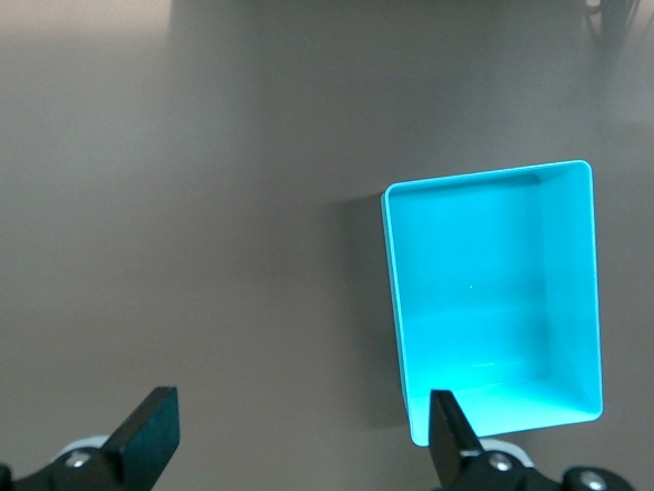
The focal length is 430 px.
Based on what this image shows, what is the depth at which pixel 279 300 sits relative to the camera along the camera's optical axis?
1.928 ft

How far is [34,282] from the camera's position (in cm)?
57.9

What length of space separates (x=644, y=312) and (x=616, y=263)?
0.085m

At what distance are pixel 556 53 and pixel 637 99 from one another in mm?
128

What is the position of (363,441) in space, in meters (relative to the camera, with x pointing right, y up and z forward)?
(0.053, -0.281, 0.615)

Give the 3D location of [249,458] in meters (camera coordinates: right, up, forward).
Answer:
(-0.111, -0.304, 0.614)

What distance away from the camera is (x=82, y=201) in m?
0.567

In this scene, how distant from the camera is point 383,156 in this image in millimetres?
566

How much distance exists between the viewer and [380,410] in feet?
1.999

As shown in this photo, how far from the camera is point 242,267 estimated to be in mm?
581

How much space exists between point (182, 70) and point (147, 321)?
1.099 feet

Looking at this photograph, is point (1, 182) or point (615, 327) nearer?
point (1, 182)

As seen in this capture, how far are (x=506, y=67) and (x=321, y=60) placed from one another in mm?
243

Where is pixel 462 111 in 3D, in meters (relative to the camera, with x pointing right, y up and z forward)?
(0.179, 0.177, 0.561)

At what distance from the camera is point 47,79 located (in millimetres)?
548

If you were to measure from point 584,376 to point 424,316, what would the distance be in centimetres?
20.9

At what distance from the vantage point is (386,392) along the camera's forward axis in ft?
1.988

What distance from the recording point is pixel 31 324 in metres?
0.586

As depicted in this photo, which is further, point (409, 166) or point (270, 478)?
point (270, 478)

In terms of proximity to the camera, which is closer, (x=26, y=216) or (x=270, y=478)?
(x=26, y=216)

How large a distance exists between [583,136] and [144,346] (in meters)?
0.661
